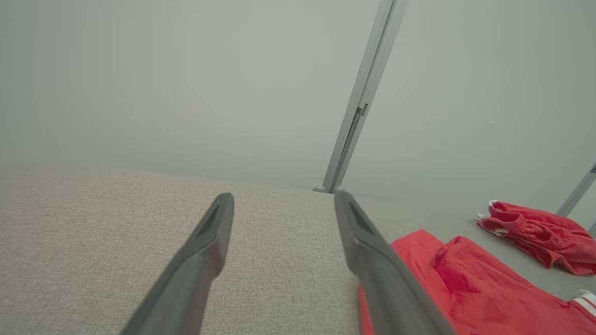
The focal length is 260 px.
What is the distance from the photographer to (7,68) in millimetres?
506

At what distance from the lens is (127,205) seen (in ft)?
1.002

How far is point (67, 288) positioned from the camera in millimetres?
194

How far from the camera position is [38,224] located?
248mm

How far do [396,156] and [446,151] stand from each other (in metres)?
0.166

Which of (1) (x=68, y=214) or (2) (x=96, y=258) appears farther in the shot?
(1) (x=68, y=214)

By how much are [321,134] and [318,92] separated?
0.378ft

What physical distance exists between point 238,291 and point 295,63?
0.535 metres

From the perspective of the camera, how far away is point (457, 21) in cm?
64.5

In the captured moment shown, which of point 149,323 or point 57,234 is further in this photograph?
point 57,234

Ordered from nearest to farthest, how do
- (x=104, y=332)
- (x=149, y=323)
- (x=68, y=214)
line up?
(x=149, y=323)
(x=104, y=332)
(x=68, y=214)

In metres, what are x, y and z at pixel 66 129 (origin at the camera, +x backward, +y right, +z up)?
(-0.587, -0.560, 0.091)

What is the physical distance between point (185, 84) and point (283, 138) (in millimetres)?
276

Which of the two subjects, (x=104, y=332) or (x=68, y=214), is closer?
(x=104, y=332)

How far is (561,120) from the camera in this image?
0.832 metres

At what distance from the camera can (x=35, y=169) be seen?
0.345 metres

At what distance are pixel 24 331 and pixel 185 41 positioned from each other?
56.1cm

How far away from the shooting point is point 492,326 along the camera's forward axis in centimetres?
24.2

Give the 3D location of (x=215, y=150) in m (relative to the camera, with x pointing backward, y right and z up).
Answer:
(-0.680, -0.219, 0.045)

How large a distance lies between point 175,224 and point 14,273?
137 millimetres

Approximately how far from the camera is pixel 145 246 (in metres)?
0.251

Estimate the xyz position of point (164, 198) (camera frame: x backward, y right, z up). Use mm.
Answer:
(-338, -178, -42)

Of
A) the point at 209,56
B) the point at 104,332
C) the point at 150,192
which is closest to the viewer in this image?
the point at 104,332
